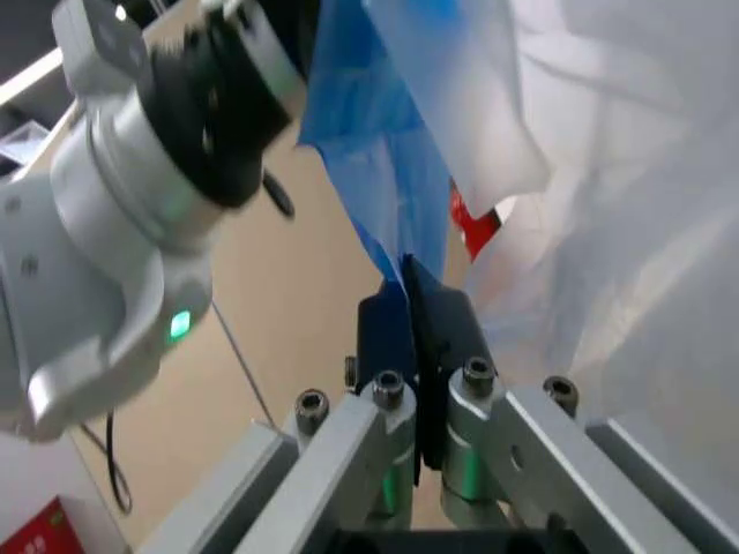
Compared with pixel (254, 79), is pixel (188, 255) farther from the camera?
Yes.

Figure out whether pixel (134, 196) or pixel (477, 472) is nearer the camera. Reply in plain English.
Between pixel (477, 472) and pixel (134, 196), the one that comes first in depth is pixel (477, 472).

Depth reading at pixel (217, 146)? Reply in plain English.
Pixel (217, 146) has a depth from the camera of 174 millimeters.

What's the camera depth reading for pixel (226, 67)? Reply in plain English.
From the viewpoint of this photo, pixel (226, 67) is 163 millimeters away.

